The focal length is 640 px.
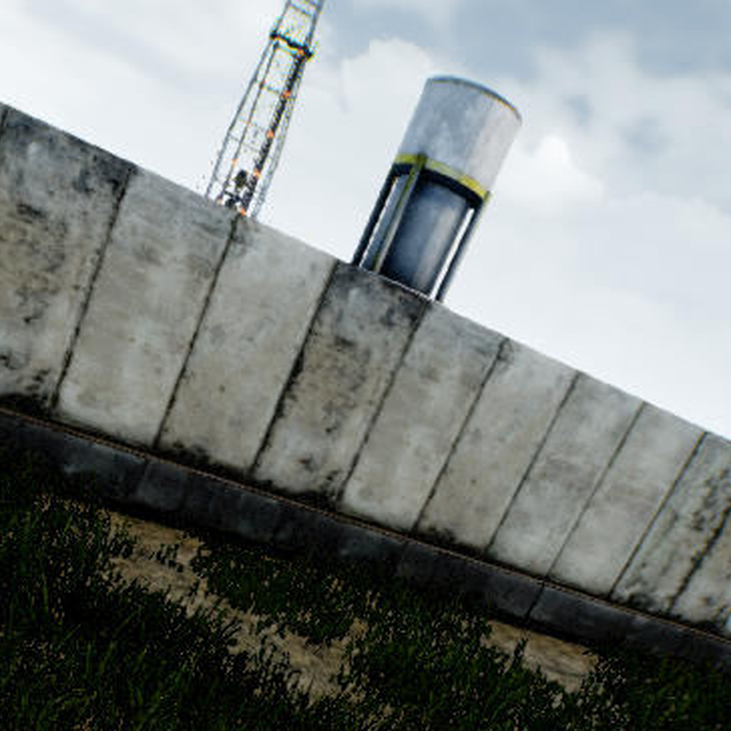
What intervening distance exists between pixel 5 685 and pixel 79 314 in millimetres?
4310

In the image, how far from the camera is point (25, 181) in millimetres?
6604

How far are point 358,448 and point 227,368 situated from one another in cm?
199

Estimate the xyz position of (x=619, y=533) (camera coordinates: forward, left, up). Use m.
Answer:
(9.81, -3.80, -2.57)

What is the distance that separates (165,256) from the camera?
23.4 ft

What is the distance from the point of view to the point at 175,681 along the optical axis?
173 inches

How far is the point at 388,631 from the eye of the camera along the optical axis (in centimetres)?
726

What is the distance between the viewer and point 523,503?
919 cm

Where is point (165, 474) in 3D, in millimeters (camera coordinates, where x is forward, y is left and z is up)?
(7526, 2439, -1335)

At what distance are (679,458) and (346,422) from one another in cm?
518

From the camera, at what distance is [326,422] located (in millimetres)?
8072

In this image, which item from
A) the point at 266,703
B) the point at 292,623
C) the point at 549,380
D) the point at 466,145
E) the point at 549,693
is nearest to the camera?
the point at 266,703

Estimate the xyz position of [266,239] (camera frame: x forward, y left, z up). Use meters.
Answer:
(7.45, 1.14, 1.37)

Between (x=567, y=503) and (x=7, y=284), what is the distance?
7.79 m

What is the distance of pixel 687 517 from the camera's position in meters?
10.1

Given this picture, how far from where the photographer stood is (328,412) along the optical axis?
8.06m

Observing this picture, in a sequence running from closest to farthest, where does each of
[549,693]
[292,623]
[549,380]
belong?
[292,623] → [549,693] → [549,380]

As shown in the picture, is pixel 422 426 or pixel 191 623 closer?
pixel 191 623

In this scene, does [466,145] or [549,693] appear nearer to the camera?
[549,693]

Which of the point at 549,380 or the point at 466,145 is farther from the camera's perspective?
the point at 466,145

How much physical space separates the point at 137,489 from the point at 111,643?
130 inches

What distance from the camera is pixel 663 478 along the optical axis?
9835 millimetres

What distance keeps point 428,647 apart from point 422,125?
23375 mm
